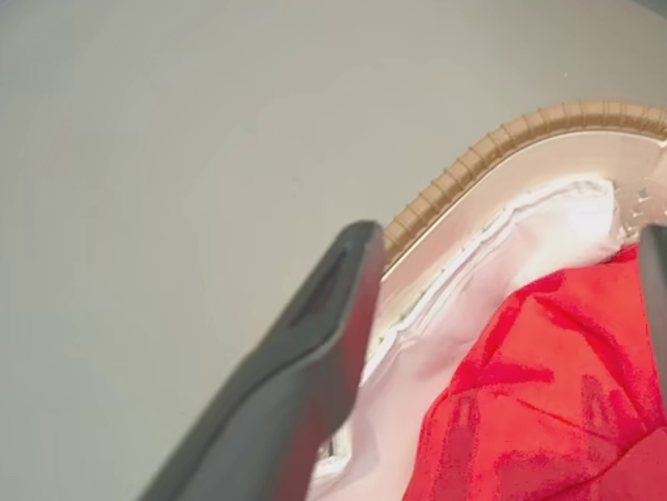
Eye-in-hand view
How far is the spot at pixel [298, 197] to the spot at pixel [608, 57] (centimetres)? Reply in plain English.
A straight line from the spot at pixel [298, 197] to the spot at pixel [608, 57] would be 23.5 centimetres long.

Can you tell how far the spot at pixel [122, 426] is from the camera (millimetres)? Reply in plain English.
The range from the camera to the spot at pixel [122, 426] is 408 millimetres.

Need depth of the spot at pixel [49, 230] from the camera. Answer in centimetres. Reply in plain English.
In this image, the depth of the spot at pixel [49, 230] is roughly 47.0 centimetres.

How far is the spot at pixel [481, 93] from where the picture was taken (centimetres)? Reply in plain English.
From the lens, the spot at pixel [481, 93] is about 42.9 centimetres away.

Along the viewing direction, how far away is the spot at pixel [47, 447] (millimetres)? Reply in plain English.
The z-distance from the camera to the spot at pixel [47, 447] is 416 millimetres.

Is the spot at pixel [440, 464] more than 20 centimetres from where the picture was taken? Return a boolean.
True

